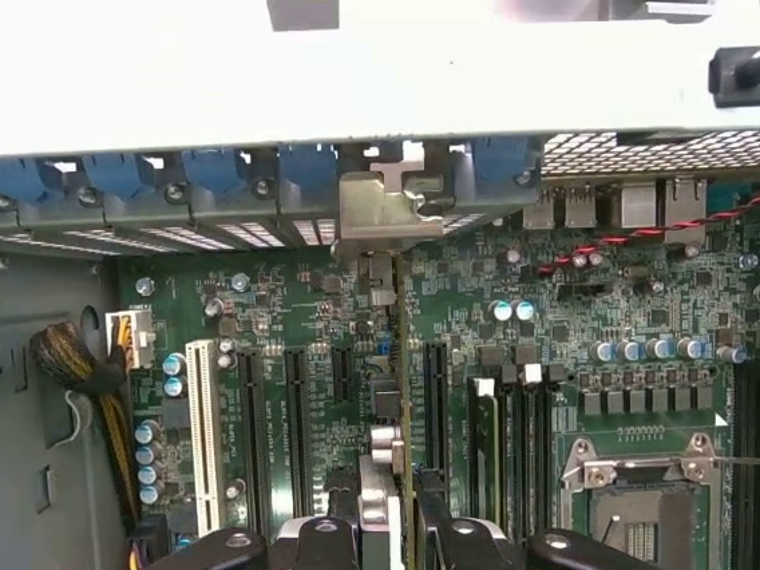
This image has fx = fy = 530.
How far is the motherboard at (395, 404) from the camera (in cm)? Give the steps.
Physical size ≈ 27.6 cm
Edges: (134, 409), (738, 399)
Apparent size = √((738 − 134)² + (409 − 399)²) = 604 px
Depth = focal length × physical size ÷ apparent size = 530 × 27.6 ÷ 604 = 24.2 cm
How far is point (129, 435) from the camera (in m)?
0.23
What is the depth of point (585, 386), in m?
0.24
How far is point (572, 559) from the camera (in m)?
0.10
